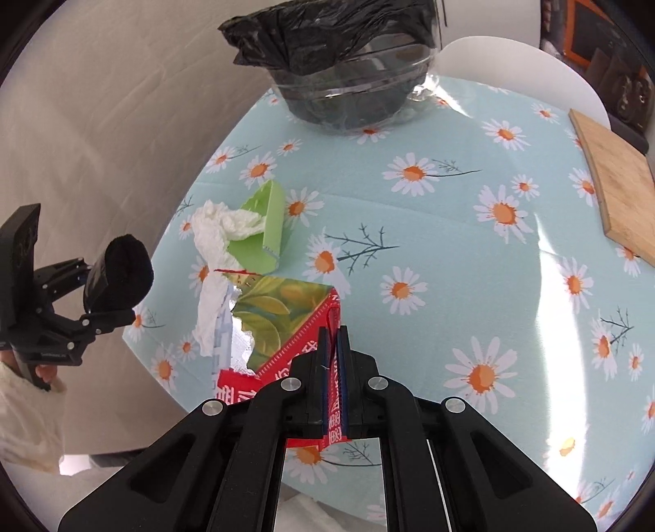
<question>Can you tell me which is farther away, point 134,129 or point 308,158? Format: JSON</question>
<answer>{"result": "point 134,129"}</answer>
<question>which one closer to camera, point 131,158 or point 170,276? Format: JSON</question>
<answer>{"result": "point 170,276"}</answer>
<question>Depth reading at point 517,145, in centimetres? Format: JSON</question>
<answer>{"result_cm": 21.7}</answer>
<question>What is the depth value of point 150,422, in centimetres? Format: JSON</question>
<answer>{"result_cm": 53.5}</answer>
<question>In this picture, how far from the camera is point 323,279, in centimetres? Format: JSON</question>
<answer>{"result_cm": 23.1}</answer>
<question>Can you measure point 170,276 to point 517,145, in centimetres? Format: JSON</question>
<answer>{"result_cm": 49.0}</answer>
